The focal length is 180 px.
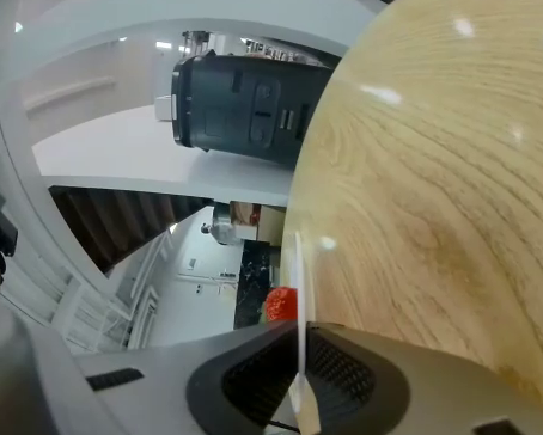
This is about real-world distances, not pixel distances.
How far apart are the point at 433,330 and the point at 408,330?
18mm

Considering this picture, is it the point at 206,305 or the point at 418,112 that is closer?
the point at 418,112

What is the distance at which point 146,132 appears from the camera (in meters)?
1.44

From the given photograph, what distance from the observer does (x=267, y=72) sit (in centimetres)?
71.7

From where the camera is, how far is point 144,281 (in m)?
2.11

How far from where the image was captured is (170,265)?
280.1 centimetres

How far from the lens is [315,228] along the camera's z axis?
0.807ft

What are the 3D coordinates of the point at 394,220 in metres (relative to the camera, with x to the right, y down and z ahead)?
(0.075, 0.001, 0.096)

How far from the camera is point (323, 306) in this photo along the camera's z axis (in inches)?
7.25

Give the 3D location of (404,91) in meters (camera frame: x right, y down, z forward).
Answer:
(0.088, -0.090, 0.090)

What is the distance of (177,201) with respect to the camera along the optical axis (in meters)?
2.14

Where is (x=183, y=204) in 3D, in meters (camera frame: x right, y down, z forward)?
(-1.121, -0.165, 2.246)

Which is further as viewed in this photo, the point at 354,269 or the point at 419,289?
the point at 354,269

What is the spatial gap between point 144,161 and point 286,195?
3.104 feet

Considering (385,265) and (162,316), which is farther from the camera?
(162,316)

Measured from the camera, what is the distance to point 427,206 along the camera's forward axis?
0.235ft

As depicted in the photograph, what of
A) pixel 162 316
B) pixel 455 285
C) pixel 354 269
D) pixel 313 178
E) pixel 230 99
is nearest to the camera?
pixel 455 285

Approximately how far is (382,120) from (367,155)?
3.1 cm

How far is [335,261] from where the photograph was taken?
0.17 m

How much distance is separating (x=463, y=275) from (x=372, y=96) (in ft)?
0.53

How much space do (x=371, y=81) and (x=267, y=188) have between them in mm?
882

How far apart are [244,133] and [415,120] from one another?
36.42 inches

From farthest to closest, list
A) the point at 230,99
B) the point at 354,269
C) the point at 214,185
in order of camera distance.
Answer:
the point at 214,185, the point at 230,99, the point at 354,269
